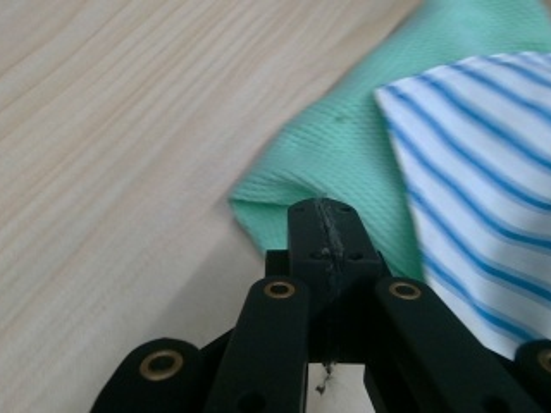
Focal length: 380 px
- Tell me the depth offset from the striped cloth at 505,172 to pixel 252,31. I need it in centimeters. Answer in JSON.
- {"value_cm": 4.7}
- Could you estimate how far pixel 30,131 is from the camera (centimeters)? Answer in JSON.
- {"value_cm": 15.2}
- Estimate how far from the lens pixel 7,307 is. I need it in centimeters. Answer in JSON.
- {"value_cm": 12.9}
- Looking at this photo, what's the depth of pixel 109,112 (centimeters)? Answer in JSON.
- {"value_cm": 15.7}
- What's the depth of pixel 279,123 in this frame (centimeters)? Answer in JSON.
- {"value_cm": 15.9}
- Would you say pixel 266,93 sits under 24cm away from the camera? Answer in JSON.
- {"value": true}
